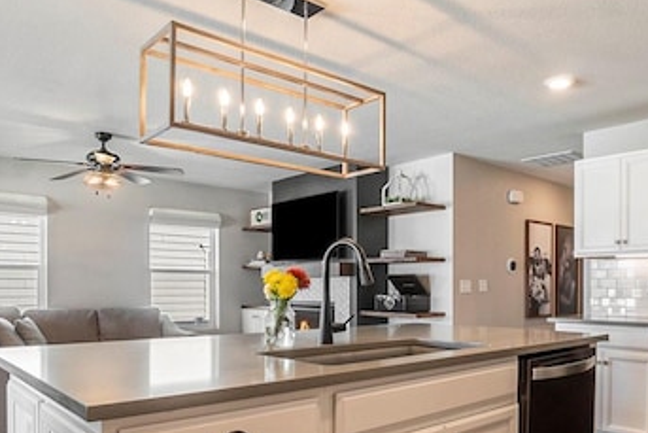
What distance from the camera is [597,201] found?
163 inches

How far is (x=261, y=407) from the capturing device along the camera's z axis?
4.51ft

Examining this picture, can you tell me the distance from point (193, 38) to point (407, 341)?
1911mm

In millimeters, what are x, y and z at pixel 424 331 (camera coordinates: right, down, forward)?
(499, 574, 2721)

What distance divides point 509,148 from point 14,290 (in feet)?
16.6

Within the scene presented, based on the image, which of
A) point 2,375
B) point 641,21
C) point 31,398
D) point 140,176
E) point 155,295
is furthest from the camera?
point 155,295

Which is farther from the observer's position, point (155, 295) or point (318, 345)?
point (155, 295)

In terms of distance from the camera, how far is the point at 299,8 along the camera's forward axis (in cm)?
276

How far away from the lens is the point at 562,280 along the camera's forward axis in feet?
21.1

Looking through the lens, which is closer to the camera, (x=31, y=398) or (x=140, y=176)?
(x=31, y=398)

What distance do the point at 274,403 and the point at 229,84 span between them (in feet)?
9.38

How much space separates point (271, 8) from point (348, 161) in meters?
0.80

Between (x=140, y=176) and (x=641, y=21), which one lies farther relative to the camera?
(x=140, y=176)

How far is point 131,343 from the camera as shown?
228cm

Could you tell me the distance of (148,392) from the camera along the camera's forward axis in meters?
1.25

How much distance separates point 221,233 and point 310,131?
10.1 feet

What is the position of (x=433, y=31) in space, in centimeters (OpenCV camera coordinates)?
(56, -91, 295)

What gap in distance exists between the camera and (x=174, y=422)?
4.06ft

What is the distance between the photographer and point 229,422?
1.30m

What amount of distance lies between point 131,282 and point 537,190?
475 centimetres

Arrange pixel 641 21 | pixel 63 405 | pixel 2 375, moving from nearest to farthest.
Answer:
pixel 63 405 → pixel 641 21 → pixel 2 375

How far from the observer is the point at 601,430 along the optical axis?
3.66m

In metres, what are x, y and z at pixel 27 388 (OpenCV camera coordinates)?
(-0.84, 0.50, 1.68)
